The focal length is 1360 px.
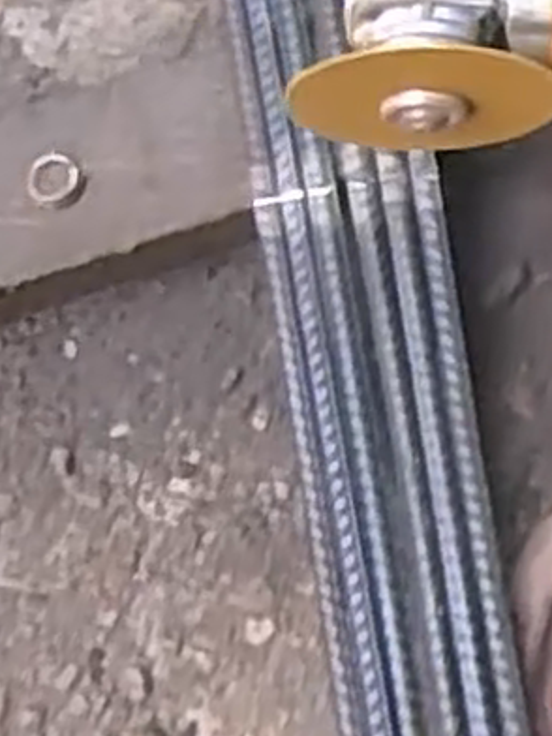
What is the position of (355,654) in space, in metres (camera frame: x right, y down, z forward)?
(0.028, 0.099, 0.488)

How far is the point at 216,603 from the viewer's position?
0.56m

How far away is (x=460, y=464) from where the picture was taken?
0.50m

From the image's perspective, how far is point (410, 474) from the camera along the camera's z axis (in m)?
0.50

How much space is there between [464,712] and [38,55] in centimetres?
34.0

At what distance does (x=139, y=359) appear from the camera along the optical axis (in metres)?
0.57

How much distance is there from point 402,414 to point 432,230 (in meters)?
0.07

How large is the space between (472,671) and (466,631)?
0.01 metres

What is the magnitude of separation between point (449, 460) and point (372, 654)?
7.3cm

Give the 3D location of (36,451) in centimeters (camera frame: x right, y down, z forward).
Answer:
(-9.9, 3.4, 57.6)

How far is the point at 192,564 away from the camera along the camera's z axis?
0.56m

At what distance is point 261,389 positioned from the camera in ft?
1.84

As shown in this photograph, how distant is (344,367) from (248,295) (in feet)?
0.26

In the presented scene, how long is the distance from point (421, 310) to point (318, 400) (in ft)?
0.17

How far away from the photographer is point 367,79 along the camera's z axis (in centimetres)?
43.0

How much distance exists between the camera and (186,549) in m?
0.56

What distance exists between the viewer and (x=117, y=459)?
568 mm

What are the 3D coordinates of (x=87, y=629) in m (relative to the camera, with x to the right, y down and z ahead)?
(-0.075, 0.104, 0.563)
